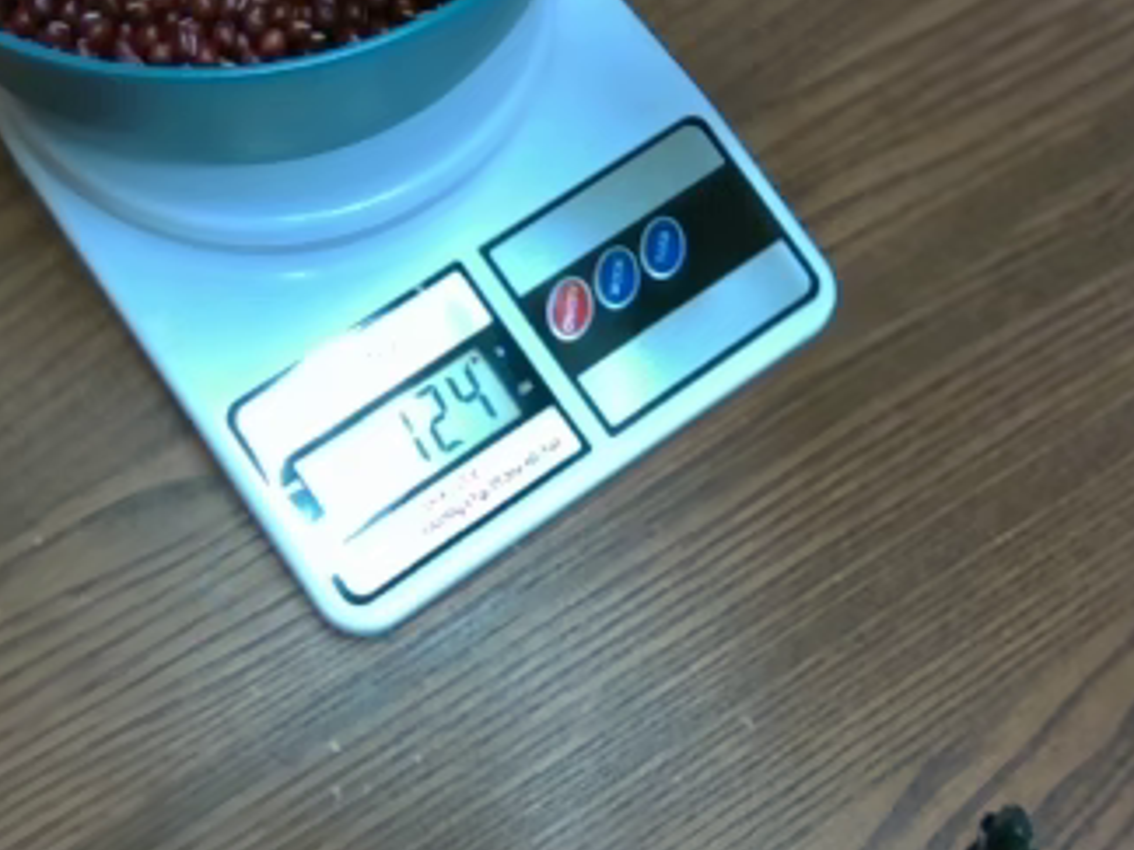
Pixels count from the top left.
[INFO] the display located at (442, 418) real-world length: 5.3 centimetres
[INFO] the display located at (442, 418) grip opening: 2.0 centimetres
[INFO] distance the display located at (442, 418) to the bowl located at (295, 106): 8.2 centimetres
